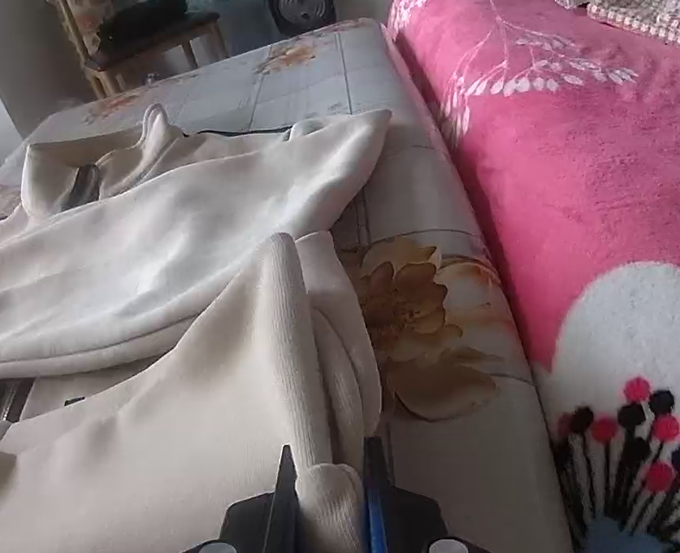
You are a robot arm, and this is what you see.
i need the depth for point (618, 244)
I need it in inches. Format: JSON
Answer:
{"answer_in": 8.2}
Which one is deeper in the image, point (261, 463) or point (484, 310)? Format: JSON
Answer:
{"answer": "point (484, 310)"}
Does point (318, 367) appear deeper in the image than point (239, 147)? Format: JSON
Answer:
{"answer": false}
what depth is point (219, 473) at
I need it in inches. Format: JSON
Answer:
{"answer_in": 5.1}
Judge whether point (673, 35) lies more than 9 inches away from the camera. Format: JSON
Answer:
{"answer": true}
